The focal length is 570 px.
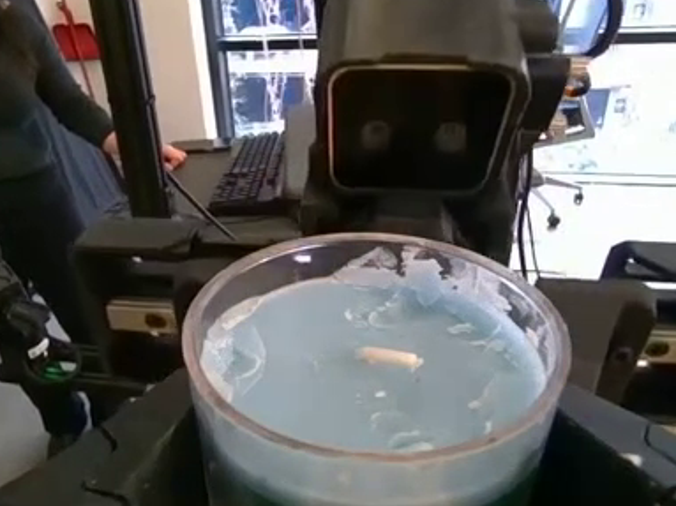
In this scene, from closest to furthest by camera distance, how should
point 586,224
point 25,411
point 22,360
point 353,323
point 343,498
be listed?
point 343,498, point 353,323, point 22,360, point 25,411, point 586,224

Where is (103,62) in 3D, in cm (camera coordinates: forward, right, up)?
(53.2, -22.1, 17.9)

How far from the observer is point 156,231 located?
153 mm

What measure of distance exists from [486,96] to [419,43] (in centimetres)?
2.1

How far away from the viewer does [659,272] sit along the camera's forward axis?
5.82 inches

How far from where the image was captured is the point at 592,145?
3.51m

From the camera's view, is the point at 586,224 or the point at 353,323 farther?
the point at 586,224

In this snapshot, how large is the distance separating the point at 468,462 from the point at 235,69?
361.1 cm

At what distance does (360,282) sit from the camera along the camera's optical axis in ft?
0.31

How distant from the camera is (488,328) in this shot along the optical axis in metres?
0.08

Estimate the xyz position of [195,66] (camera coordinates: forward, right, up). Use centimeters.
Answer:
(311.5, -78.3, 101.8)

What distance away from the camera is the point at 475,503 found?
67mm

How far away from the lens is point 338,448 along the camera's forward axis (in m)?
0.06

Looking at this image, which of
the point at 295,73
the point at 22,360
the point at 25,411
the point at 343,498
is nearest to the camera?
the point at 343,498

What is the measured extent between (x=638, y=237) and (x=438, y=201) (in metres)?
3.20

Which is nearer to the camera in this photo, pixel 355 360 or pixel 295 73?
pixel 355 360

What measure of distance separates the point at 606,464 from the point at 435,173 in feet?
0.32

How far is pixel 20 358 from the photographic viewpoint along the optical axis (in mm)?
760

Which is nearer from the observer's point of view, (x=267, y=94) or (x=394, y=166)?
(x=394, y=166)

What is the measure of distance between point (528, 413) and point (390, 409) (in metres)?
0.02

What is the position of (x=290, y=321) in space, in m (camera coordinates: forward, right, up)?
(0.086, -0.007, -0.010)

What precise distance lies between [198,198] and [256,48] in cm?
248.3

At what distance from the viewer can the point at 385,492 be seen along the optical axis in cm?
6.3
